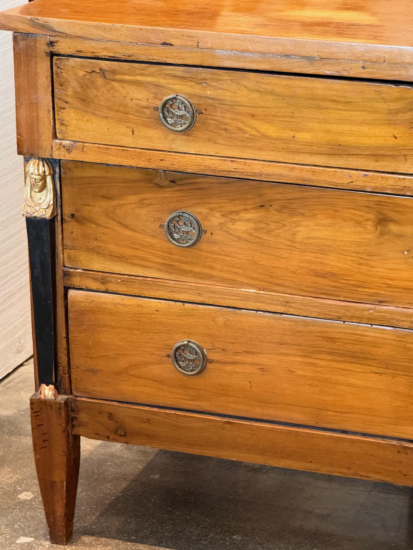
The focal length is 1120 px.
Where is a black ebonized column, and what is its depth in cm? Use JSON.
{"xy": [42, 293], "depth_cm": 189.6}
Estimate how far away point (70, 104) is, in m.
1.795
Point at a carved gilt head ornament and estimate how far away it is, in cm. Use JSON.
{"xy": [39, 190], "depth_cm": 184.4}
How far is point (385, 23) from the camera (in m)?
1.772
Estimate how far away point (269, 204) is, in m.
1.785
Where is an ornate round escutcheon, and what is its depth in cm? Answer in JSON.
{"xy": [177, 113], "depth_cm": 175.6}
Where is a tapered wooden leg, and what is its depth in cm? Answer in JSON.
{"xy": [55, 463], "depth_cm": 197.5}
